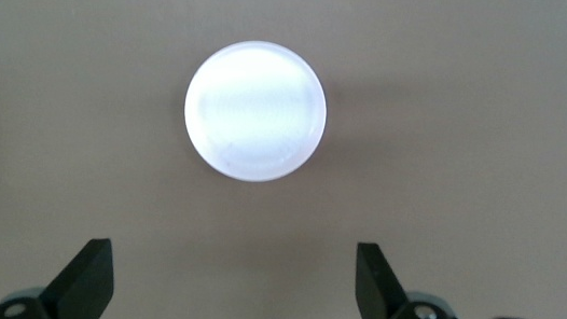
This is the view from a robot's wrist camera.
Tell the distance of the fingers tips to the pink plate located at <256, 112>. roughly 39.2 cm
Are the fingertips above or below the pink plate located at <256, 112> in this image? below
